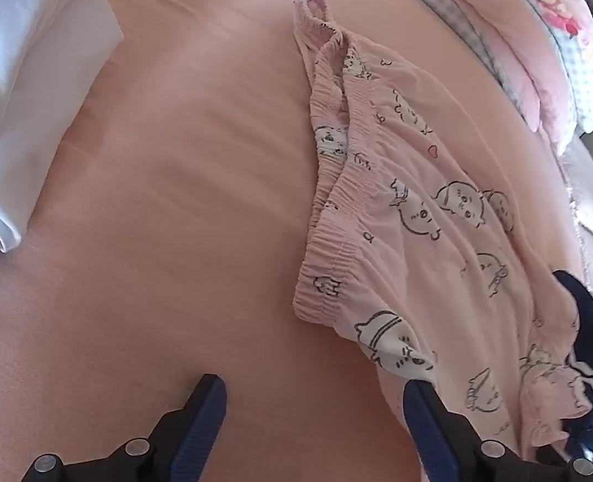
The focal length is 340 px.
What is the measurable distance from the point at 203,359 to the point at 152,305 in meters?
0.028

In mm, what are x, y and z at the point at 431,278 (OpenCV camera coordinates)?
(73, 19, 168)

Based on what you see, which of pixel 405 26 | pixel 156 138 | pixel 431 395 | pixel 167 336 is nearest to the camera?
pixel 431 395

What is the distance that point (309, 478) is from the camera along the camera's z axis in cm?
11.7

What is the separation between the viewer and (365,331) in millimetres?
117

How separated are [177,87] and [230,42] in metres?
0.064

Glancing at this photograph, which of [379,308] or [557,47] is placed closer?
[379,308]

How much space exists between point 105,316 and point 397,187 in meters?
0.151

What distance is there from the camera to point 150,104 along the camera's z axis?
14.7cm

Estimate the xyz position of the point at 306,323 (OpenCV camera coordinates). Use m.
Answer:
(0.004, 0.037, 0.146)

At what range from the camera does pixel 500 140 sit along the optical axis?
43.4 cm

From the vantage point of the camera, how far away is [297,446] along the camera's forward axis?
0.122 meters

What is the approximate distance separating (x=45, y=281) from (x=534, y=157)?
0.758m

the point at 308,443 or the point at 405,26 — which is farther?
the point at 405,26

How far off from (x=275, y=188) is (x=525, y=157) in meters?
0.555

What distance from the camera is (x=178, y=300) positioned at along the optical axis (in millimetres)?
121

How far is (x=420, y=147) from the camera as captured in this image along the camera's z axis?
0.197 meters

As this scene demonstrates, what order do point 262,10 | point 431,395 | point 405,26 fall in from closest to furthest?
point 431,395, point 262,10, point 405,26

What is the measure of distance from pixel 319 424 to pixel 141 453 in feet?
0.289

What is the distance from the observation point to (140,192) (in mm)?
129

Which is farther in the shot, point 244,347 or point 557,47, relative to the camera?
point 557,47

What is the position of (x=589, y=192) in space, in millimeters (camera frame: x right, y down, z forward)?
(855, -179, 686)

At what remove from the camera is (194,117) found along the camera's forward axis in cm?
15.7
